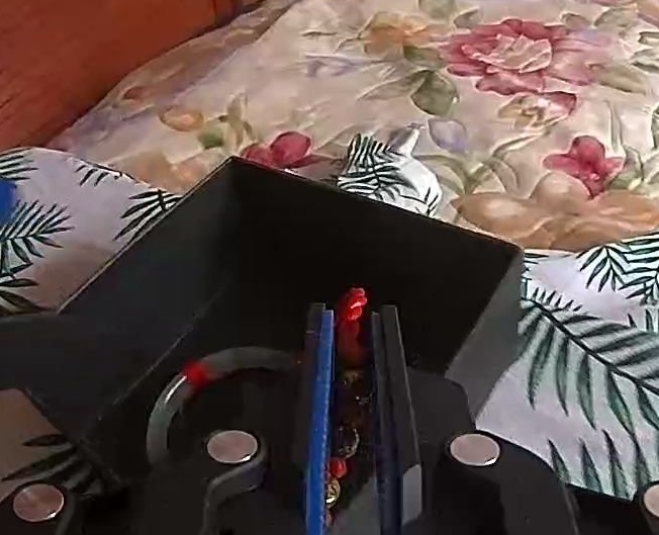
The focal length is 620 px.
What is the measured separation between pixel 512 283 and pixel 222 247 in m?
0.123

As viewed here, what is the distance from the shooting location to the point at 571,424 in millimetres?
203

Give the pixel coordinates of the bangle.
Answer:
(193, 384)

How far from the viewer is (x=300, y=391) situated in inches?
3.88

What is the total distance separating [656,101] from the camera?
2.587 ft

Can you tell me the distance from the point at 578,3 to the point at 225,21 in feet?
2.300

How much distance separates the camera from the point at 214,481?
77mm

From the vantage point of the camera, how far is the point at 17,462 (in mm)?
229

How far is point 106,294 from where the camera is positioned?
8.65 inches

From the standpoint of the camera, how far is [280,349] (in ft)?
0.795

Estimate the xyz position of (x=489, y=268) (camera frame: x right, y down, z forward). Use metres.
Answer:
(0.051, 0.001, 0.195)

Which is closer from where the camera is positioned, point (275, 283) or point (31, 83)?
point (275, 283)

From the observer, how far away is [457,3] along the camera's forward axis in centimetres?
109.2

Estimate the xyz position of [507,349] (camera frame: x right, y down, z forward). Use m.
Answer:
(0.061, 0.029, 0.208)

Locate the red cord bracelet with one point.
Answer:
(352, 310)

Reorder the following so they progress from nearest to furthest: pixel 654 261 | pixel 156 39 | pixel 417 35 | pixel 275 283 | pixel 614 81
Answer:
pixel 275 283
pixel 654 261
pixel 614 81
pixel 417 35
pixel 156 39

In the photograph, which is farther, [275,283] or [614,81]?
[614,81]

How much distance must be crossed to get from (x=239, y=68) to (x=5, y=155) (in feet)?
1.953

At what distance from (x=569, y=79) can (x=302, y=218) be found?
76.9 centimetres
